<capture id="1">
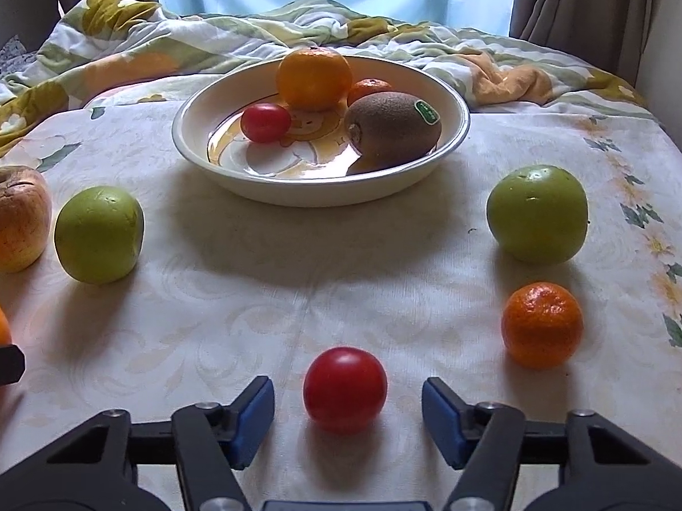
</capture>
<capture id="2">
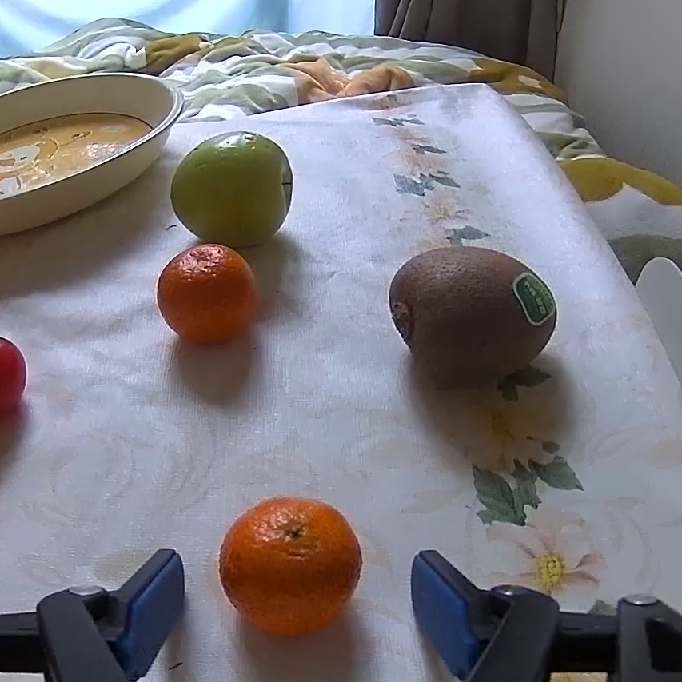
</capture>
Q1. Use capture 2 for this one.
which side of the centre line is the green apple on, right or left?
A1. left

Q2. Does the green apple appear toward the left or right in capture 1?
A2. right

